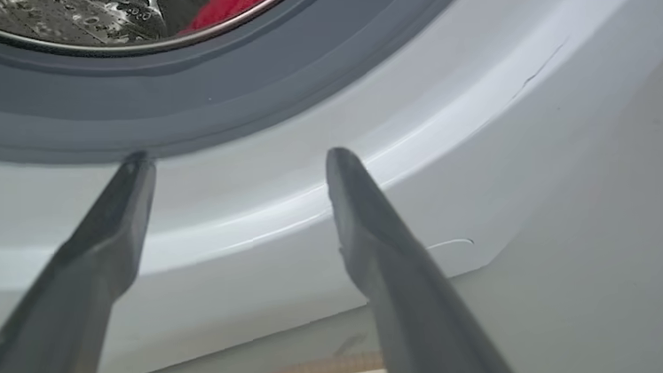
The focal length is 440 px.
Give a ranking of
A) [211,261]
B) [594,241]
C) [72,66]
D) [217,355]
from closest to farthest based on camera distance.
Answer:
[72,66] < [211,261] < [217,355] < [594,241]

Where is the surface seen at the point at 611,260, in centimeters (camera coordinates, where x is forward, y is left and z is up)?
(59.2, -32.9, -8.6)

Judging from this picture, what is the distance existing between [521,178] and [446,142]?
0.380ft

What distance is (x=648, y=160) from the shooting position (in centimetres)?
69.5

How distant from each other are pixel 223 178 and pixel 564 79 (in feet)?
0.681

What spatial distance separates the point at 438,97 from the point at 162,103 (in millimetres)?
162

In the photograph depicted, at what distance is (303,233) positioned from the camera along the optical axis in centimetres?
30.4

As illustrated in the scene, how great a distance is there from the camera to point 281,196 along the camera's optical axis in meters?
0.290

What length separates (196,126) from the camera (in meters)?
0.215

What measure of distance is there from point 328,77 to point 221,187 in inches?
3.73

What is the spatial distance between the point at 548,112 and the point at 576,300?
0.340 metres

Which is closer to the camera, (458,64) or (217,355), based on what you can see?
(458,64)

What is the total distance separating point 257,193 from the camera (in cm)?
28.0

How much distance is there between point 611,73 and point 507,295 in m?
0.324

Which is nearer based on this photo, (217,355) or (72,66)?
(72,66)

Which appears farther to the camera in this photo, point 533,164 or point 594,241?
point 594,241

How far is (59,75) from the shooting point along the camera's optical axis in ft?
0.669

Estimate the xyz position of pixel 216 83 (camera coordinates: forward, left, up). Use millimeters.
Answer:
(225, 62, 55)

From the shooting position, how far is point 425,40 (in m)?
0.233

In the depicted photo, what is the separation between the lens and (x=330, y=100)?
24.1cm

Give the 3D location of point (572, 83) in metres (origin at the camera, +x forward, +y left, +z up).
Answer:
(0.280, -0.141, 0.062)

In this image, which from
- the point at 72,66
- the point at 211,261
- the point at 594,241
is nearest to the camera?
the point at 72,66

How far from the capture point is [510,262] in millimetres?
576
